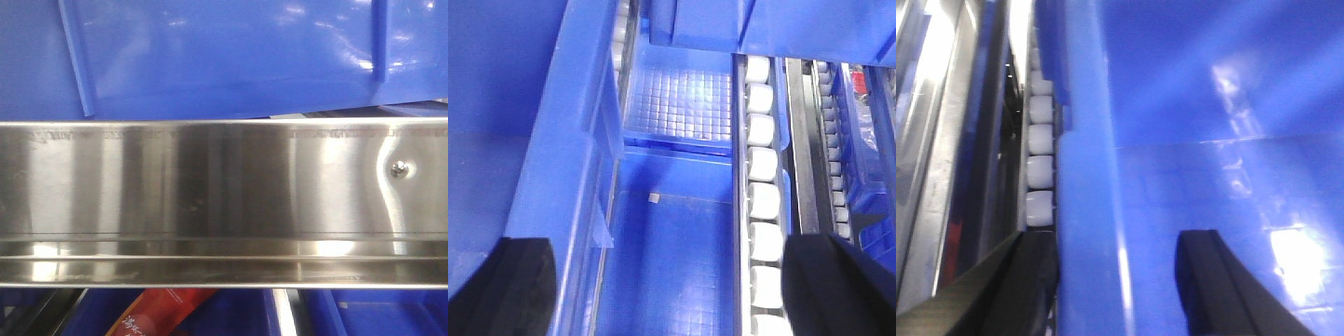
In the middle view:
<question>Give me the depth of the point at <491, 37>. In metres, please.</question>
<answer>0.265 m</answer>
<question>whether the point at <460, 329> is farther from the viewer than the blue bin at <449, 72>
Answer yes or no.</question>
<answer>no</answer>
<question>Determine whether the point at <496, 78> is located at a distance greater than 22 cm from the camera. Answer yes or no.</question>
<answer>yes</answer>
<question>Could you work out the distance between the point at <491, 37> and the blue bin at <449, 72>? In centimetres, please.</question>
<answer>5.3 cm</answer>
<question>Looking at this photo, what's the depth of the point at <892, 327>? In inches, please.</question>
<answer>3.1 in</answer>
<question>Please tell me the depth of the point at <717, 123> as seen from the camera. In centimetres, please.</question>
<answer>94.8 cm</answer>
